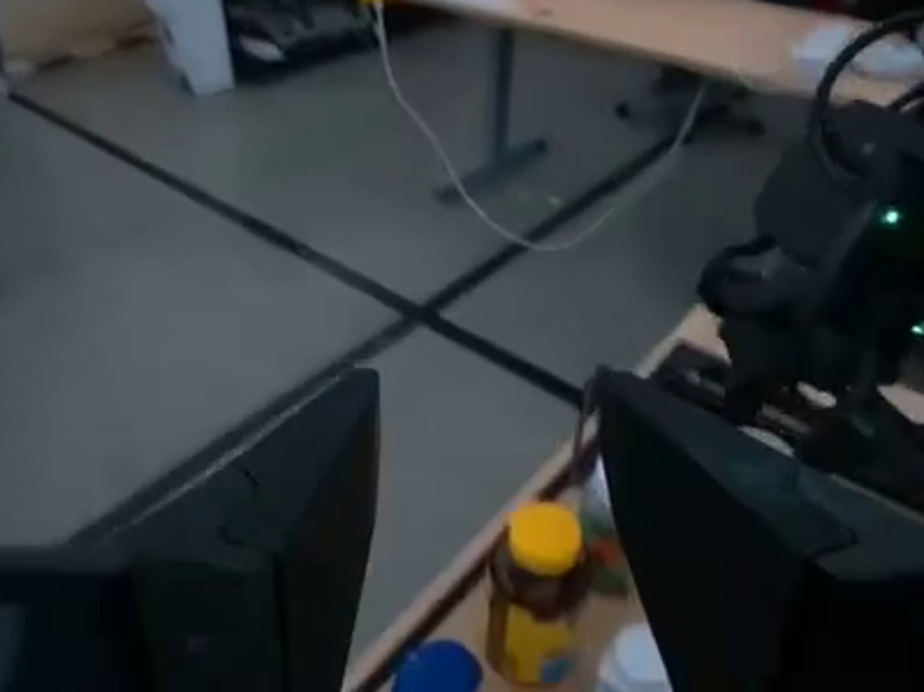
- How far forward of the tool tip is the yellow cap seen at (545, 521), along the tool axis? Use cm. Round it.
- approximately 32 centimeters
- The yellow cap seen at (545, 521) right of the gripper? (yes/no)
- yes
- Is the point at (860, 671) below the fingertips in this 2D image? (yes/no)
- yes
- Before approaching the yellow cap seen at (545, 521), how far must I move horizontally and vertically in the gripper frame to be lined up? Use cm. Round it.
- right by 6 centimeters / down by 27 centimeters
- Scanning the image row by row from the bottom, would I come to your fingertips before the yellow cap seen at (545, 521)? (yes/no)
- no
